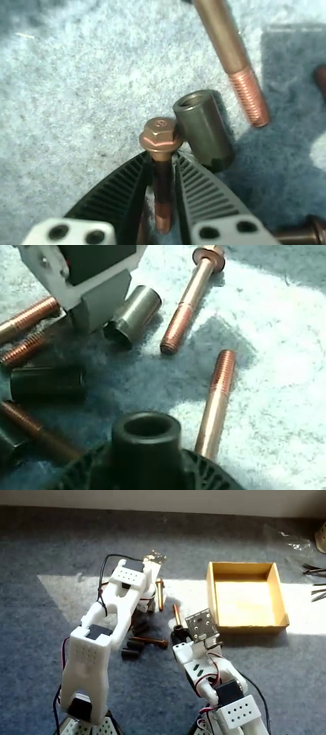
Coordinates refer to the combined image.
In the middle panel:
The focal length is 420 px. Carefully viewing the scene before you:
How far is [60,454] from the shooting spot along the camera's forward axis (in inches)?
7.50

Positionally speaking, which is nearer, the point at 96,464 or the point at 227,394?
the point at 96,464

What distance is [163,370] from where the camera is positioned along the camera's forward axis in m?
0.220

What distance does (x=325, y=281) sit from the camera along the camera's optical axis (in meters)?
0.255

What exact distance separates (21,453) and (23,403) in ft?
0.088

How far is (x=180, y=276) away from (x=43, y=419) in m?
0.116

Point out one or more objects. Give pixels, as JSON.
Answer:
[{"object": "black sleeve", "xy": [144, 432]}]

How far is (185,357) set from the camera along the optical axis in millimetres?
225

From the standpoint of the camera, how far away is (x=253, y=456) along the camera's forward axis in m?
0.197

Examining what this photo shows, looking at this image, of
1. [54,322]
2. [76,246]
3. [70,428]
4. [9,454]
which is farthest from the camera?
[54,322]

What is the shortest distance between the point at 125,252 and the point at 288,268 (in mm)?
125

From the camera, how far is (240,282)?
252 millimetres

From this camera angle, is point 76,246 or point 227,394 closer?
point 76,246

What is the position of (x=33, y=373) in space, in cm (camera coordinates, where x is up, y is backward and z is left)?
(-0.3, -20.2, 6.2)

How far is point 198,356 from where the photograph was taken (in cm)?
22.6

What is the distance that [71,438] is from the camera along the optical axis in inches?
7.89

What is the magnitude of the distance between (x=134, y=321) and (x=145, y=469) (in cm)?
12.5

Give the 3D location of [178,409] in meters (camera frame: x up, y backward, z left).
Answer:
(-0.021, -0.209, -0.008)
